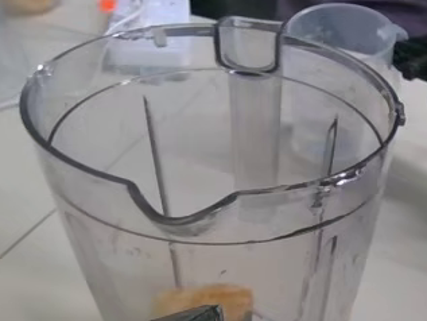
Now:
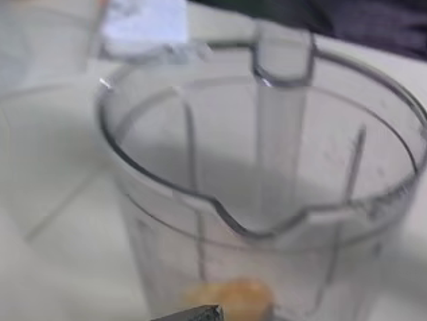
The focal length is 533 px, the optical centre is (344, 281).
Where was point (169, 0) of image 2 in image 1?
[171, 12]
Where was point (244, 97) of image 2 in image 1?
[213, 91]
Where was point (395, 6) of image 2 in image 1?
[406, 16]
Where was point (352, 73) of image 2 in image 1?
[321, 59]
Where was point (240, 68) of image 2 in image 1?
[205, 59]
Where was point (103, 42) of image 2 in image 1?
[103, 54]
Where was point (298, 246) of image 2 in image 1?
[231, 236]
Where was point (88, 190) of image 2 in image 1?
hidden
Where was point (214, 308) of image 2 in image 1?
on the gripper
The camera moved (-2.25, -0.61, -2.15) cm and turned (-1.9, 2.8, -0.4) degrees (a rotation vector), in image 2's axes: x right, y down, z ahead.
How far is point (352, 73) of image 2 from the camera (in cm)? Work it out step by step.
Match in image 1: (321, 59)
Lens distortion: small
With the camera's turn undone = (321, 59) rotated by (1.9, -2.8, 0.4) degrees = (296, 37)
Parallax in x = 296 − 352 = -56 px
Pixels from centre = 296 − 344 = -48 px
Depth = (focal length × move right − pixels from centre × move ahead) ÷ parallax = (533 × (-2.25) − (-48) × (-2.15)) ÷ (-56) = (-1199.25 − 103.2) ÷ (-56) = -1302.45 ÷ (-56) = 23.3 cm
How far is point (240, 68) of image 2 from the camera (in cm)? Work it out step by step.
Match in image 1: (205, 59)
Lens distortion: small
With the camera's turn undone = (205, 59) rotated by (1.9, -2.8, 0.4) degrees = (176, 34)
Parallax in x = 176 − 240 = -64 px
Pixels from centre = 176 − 344 = -168 px
Depth = (focal length × move right − pixels from centre × move ahead) ÷ parallax = (533 × (-2.25) − (-168) × (-2.15)) ÷ (-64) = (-1199.25 − 361.2) ÷ (-64) = -1560.45 ÷ (-64) = 24.4 cm
